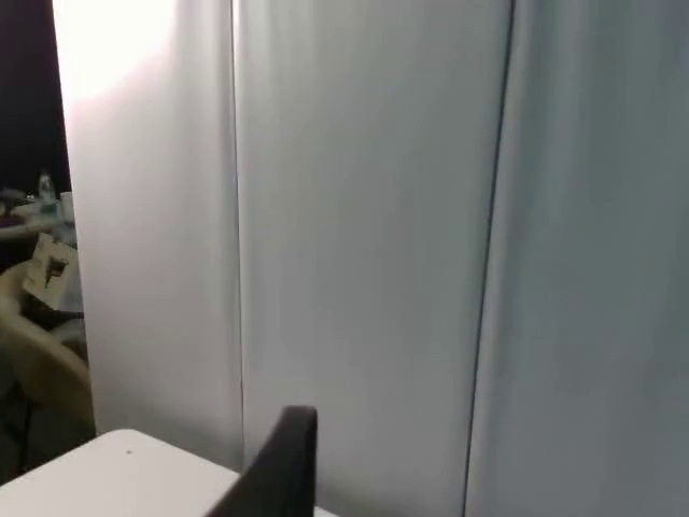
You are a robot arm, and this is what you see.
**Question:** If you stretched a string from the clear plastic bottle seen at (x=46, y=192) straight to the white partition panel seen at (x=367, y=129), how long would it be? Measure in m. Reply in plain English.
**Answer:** About 1.794 m.

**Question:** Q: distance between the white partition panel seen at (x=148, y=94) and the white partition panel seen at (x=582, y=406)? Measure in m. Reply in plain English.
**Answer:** Approximately 0.742 m.

